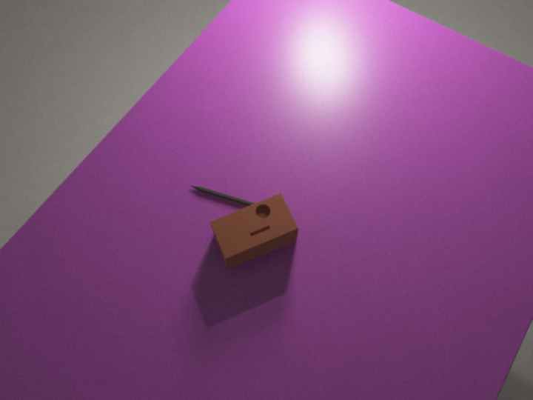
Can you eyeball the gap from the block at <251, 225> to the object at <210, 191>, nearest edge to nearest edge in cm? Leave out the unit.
0.6

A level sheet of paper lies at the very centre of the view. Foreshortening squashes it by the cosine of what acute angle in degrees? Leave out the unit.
23

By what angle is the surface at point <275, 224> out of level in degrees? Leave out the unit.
0

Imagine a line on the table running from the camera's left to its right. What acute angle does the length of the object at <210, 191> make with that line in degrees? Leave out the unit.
18

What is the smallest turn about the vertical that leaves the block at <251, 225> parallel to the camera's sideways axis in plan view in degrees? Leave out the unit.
24

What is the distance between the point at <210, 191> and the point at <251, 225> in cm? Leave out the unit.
11.6

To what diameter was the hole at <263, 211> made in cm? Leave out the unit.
2.2

